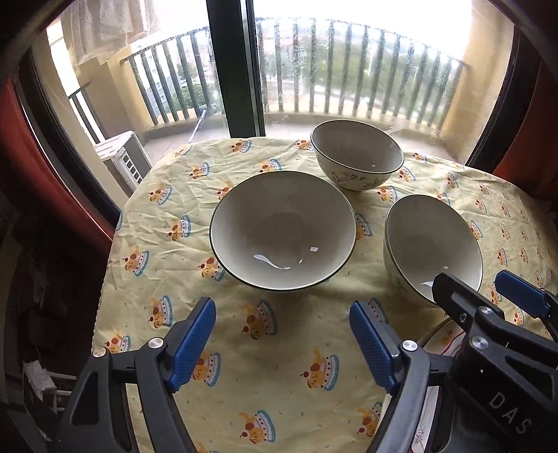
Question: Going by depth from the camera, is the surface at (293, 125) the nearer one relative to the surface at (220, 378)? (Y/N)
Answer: N

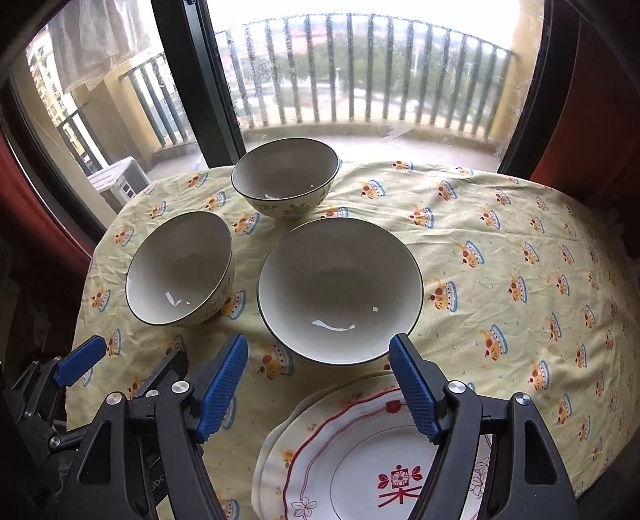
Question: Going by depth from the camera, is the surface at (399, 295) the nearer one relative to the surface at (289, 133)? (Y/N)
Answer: Y

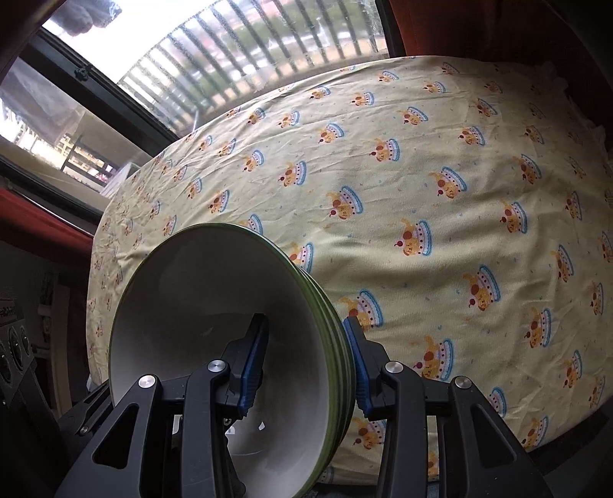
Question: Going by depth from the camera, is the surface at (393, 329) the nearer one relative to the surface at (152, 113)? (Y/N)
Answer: Y

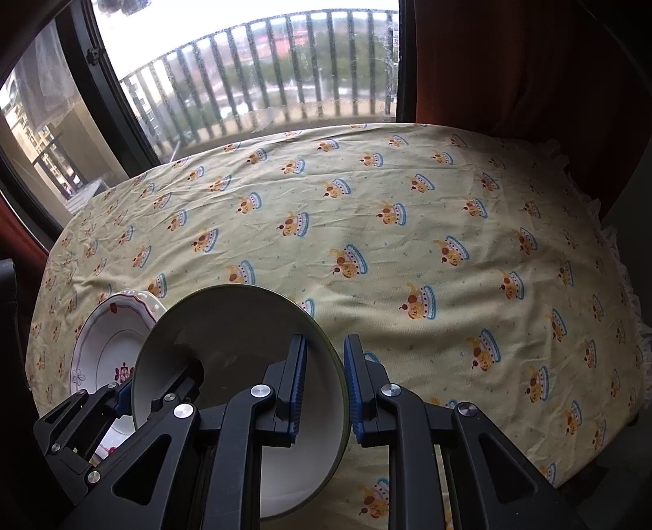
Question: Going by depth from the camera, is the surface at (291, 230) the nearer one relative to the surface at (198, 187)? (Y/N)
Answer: Y

